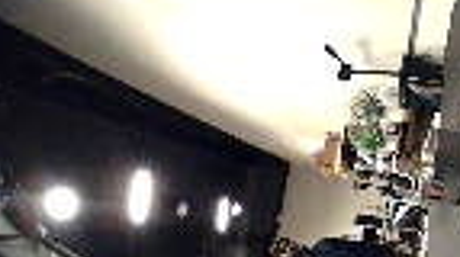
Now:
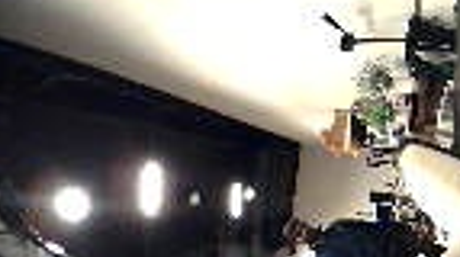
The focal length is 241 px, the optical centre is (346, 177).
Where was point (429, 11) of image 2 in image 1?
[422, 49]
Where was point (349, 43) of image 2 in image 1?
[346, 73]
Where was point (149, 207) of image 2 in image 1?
[137, 213]
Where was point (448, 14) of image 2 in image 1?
[439, 53]
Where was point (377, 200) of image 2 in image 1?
[363, 222]
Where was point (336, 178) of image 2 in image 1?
[322, 199]
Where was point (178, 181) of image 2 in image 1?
[168, 190]
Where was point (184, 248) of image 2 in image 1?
out of view
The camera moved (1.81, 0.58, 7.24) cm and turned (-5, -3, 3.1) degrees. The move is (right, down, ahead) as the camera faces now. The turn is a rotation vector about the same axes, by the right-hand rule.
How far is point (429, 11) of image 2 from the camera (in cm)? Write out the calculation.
In image 1: (422, 49)
Lens distortion: too large to triangulate
Depth ≈ 99.0 cm
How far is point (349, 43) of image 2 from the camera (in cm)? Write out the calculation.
In image 1: (346, 73)
Lens distortion: too large to triangulate
Depth ≈ 118.9 cm
